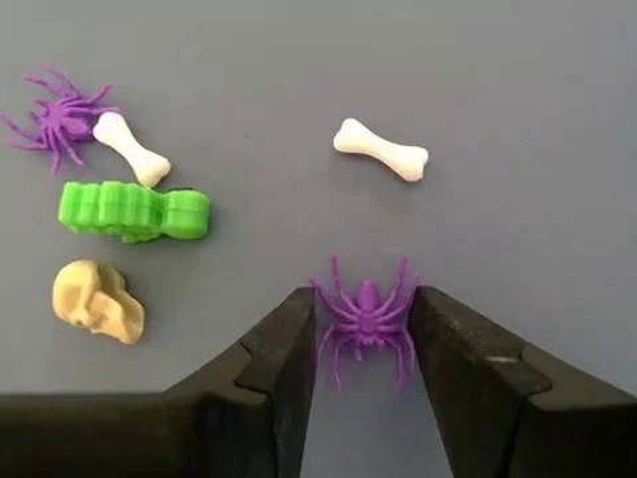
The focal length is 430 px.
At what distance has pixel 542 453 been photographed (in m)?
0.06

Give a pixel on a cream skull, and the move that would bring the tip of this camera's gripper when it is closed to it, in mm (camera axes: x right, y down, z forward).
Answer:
[100, 299], offset (-62, -4, -10)

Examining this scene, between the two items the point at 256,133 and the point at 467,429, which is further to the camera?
the point at 256,133

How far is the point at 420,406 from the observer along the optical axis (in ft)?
0.32

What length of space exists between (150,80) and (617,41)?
124mm

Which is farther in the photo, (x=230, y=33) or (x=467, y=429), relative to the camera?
(x=230, y=33)

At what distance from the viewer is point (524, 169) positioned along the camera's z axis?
10.6 cm

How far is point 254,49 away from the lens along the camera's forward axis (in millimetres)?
117

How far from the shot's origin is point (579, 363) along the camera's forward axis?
9.7 centimetres

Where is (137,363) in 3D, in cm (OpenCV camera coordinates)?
(-4.4, 3.0, 10.6)

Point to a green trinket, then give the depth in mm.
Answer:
[132, 210], 100 mm

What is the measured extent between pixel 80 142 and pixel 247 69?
49mm

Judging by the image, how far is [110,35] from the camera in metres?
0.12

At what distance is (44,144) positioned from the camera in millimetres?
116

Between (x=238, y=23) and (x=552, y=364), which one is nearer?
(x=552, y=364)

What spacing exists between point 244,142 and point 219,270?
0.03 m

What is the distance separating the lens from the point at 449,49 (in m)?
0.11

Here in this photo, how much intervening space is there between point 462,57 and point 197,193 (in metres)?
0.08

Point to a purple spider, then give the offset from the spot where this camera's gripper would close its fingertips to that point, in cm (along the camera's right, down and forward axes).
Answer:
[365, 308], offset (-0.1, -0.1, -0.6)

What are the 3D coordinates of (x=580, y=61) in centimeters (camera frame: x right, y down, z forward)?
(6.8, -4.6, 10.9)

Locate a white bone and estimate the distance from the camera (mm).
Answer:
[381,150], 107 mm
